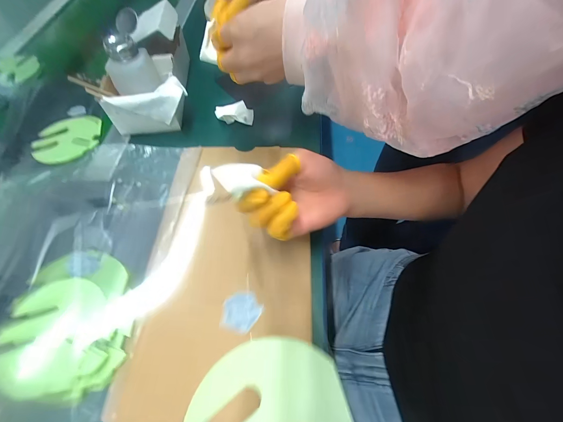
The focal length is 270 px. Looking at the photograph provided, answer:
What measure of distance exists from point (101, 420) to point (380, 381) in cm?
29.1

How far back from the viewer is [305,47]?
0.20 m

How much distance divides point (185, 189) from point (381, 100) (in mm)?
266

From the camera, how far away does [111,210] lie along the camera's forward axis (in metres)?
0.33

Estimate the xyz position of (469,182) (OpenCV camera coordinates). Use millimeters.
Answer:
(229, -35, 329)

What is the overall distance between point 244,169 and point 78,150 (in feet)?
1.11

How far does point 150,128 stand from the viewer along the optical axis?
416mm

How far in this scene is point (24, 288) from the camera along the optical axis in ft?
0.95

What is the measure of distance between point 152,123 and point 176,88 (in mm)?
69

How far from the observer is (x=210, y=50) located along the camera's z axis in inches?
12.13

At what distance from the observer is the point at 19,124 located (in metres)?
0.47

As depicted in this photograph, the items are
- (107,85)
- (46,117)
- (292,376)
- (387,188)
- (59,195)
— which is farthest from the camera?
(46,117)

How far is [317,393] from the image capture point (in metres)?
0.15

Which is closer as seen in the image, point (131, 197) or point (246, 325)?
point (246, 325)

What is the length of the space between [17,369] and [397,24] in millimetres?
432

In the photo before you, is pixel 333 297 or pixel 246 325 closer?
pixel 246 325

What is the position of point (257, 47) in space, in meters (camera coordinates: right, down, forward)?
(-0.022, -0.147, 0.243)

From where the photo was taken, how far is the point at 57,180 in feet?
1.25

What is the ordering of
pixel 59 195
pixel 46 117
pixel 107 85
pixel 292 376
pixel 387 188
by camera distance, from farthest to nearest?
pixel 46 117 > pixel 107 85 > pixel 59 195 > pixel 387 188 > pixel 292 376

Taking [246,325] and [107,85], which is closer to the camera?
[246,325]

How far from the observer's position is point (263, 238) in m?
0.30

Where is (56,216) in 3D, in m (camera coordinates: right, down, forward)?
(-0.279, 0.007, 0.335)

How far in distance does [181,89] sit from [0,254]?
11.84 inches
